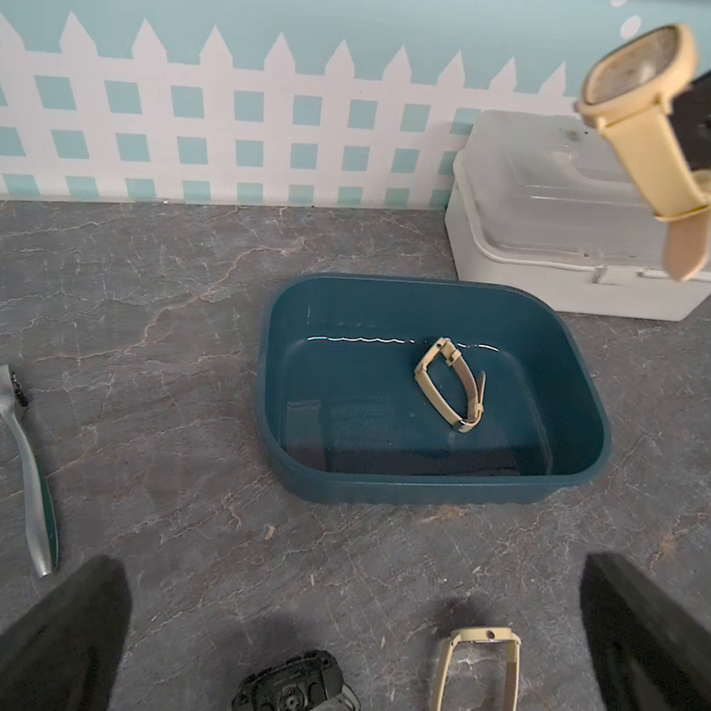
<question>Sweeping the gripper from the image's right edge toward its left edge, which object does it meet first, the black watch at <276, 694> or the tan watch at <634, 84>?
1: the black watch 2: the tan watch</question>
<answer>2: the tan watch</answer>
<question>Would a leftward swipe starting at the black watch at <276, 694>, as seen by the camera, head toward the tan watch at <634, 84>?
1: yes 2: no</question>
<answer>2: no</answer>
